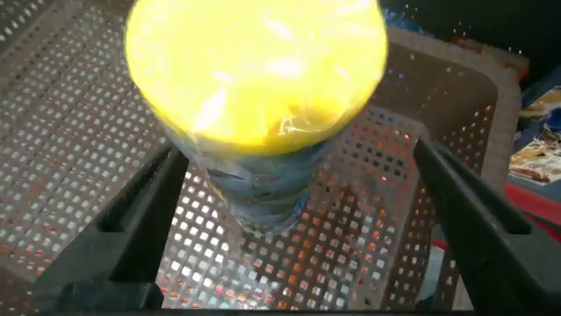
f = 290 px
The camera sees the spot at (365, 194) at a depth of 284 millimeters.
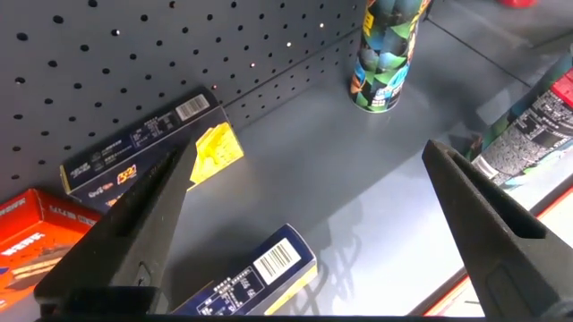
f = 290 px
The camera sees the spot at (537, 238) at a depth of 76 millimeters.
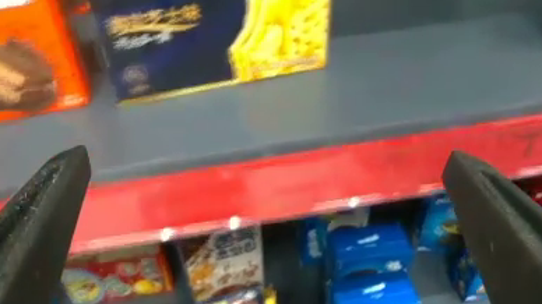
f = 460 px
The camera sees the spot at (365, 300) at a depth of 532 millimeters.
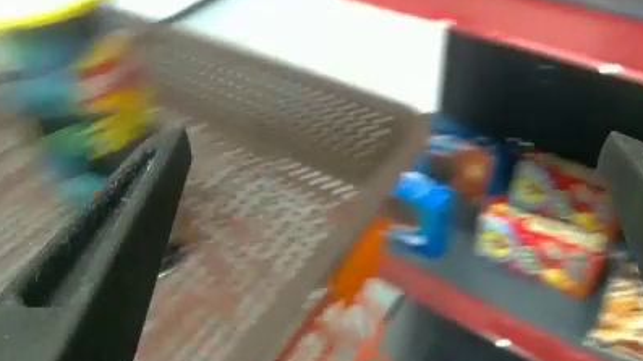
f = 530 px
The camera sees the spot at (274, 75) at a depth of 433 millimeters.
